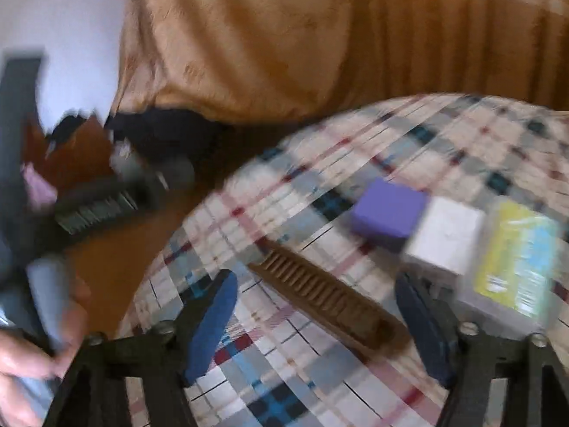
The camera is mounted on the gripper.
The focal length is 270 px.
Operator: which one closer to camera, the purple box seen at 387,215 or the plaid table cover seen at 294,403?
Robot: The nearer one is the plaid table cover.
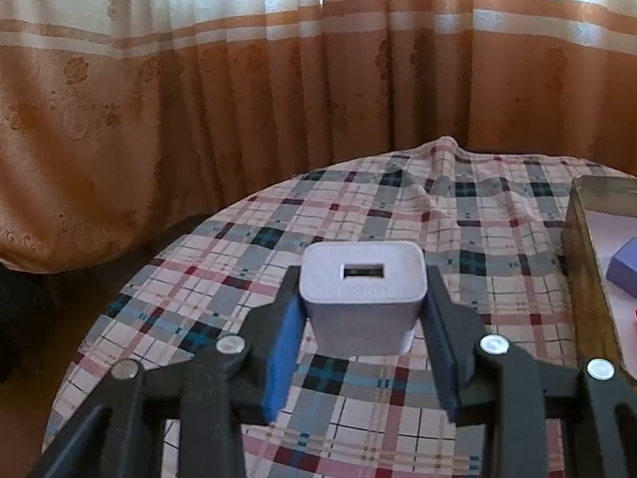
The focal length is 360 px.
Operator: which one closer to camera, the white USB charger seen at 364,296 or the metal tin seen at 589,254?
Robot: The nearer one is the white USB charger.
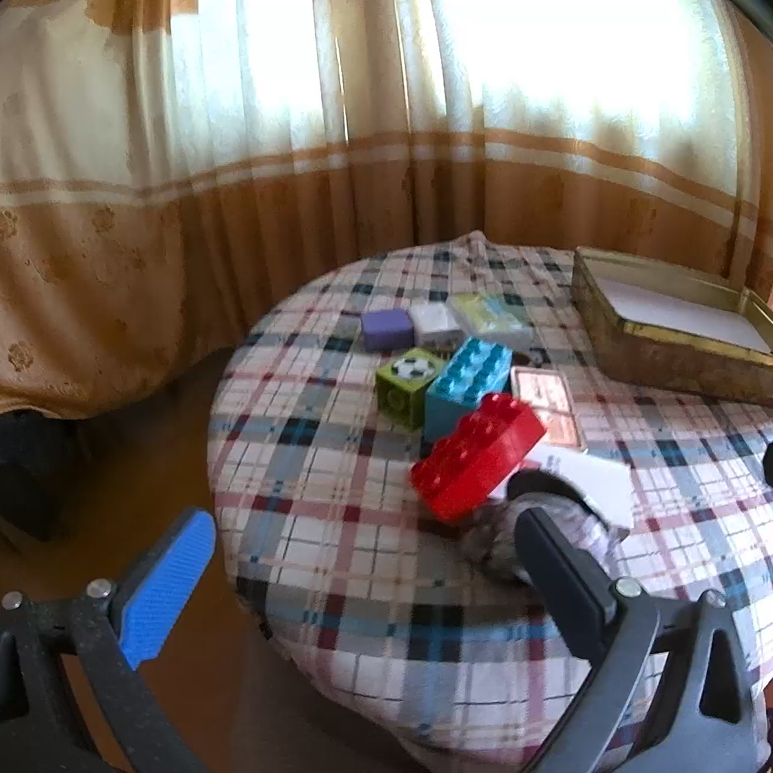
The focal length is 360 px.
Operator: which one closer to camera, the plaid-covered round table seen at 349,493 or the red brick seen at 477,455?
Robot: The nearer one is the red brick.
